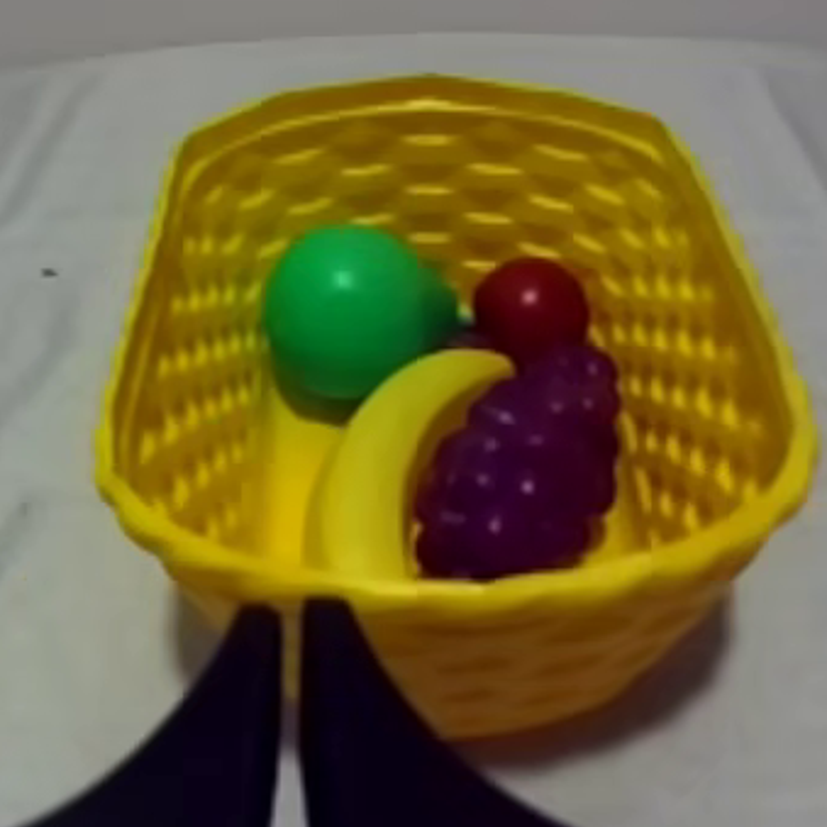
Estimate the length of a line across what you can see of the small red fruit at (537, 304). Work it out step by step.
Physical size ≈ 4.3 cm
Opposite edges: (478, 328), (582, 288)
Apparent size = sqrt((582 - 478)^2 + (328 - 288)^2) = 111 px
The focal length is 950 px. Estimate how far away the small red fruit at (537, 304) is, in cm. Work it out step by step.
Depth = focal length * physical size / apparent size = 950 * 4.3 / 111 = 36.8 cm
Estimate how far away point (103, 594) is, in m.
0.322
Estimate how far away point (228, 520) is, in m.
0.301
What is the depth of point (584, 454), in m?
0.284
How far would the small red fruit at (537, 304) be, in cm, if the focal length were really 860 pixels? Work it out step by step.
Depth = focal length * physical size / apparent size = 860 * 4.3 / 111 = 33.3 cm
